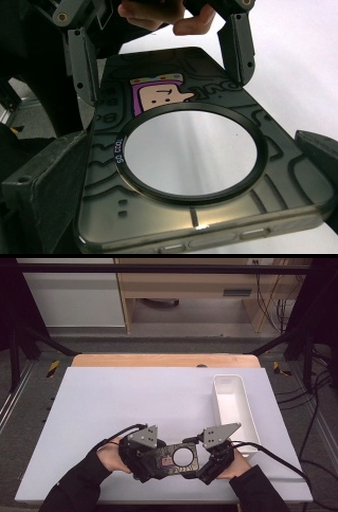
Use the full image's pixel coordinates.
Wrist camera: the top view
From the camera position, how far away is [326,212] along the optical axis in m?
0.064

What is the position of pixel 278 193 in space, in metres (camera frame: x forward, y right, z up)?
(0.069, 0.033, -0.020)

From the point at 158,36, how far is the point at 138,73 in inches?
11.60

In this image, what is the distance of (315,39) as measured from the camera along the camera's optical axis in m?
0.348

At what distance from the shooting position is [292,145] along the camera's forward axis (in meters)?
0.074

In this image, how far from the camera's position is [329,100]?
0.256 m

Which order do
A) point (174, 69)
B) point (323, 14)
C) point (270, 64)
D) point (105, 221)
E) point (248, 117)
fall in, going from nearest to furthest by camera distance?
point (105, 221) → point (248, 117) → point (174, 69) → point (270, 64) → point (323, 14)

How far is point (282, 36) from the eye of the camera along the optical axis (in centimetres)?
36.4

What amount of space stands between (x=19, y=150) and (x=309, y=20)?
486mm

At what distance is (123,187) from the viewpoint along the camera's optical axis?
74 millimetres

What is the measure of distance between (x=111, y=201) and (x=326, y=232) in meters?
0.171

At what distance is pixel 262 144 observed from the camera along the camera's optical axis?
88 mm

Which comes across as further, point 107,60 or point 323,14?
point 323,14

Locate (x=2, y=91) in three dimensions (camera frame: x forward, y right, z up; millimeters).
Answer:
(1279, -932, 199)

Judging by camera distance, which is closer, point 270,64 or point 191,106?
point 191,106

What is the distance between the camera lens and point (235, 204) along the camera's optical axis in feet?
0.222

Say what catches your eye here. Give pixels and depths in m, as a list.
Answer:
- case [173,90]: 0.124 m

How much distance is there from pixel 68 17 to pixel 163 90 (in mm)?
62
